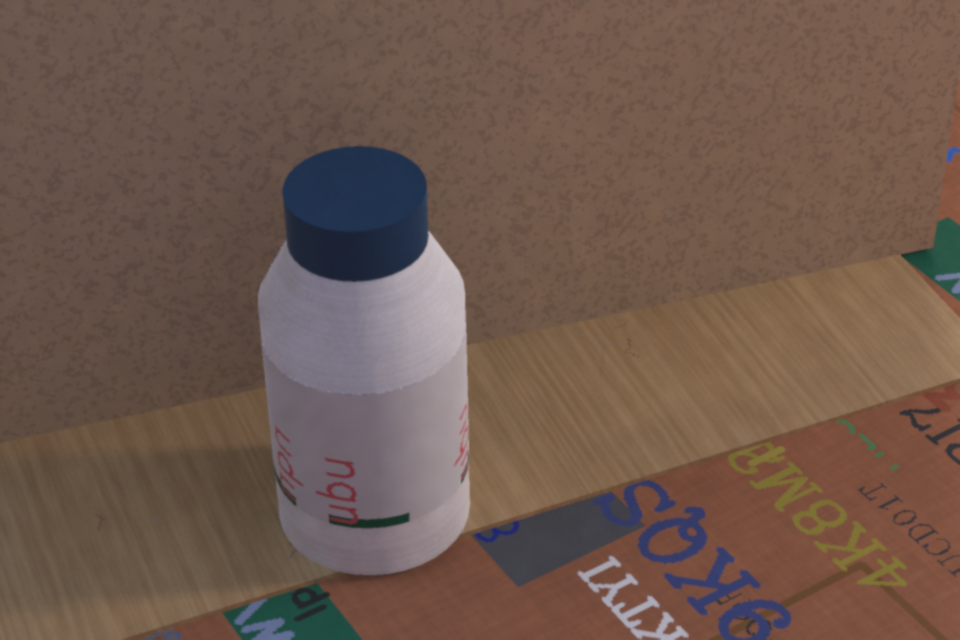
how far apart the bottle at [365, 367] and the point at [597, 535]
82 millimeters
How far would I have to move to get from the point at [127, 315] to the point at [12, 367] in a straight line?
30 millimeters
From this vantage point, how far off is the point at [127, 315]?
516 millimeters
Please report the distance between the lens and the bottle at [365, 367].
453 millimeters
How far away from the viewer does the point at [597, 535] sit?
503 millimeters
